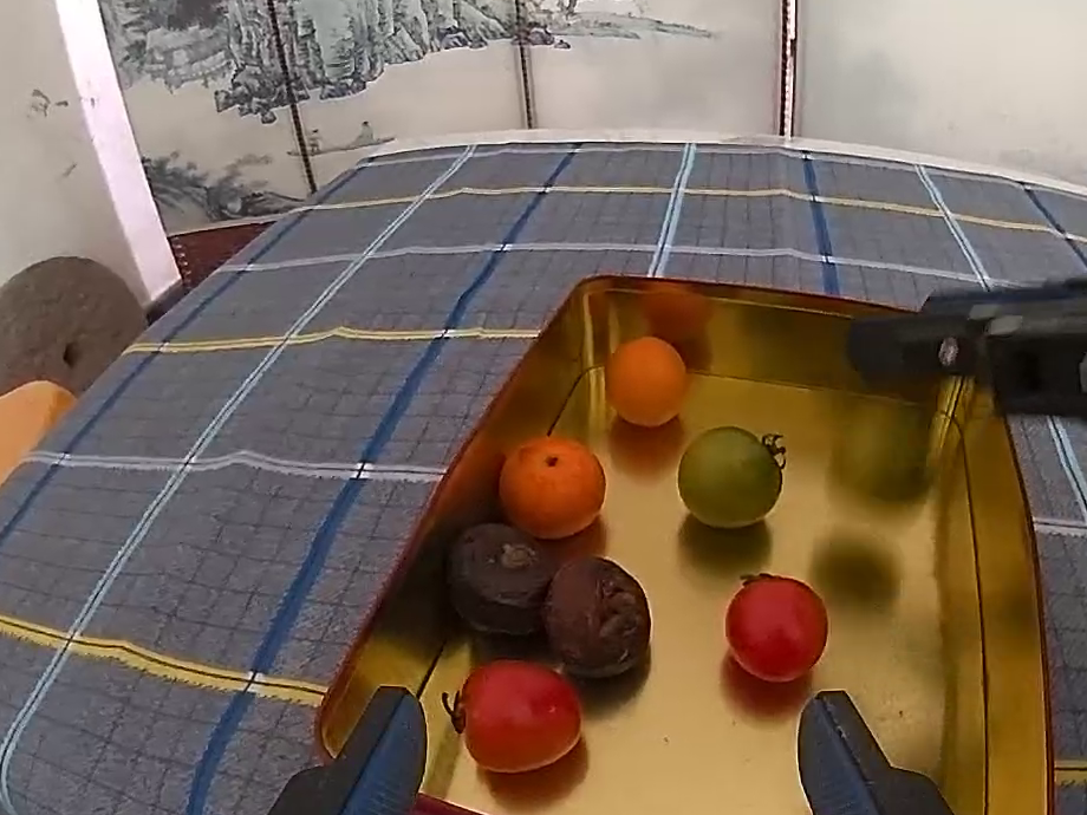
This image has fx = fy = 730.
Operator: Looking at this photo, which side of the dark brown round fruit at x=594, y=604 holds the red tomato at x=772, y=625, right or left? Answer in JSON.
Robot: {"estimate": "right"}
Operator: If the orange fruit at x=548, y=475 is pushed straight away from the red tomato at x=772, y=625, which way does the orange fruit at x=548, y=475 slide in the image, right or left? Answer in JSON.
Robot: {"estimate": "left"}
